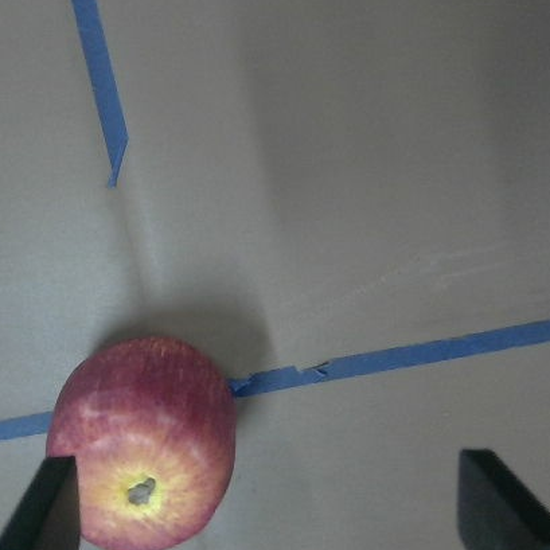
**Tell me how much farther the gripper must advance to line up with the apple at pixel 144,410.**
I'd say 5.8 centimeters.

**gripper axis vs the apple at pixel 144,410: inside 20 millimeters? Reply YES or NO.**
NO

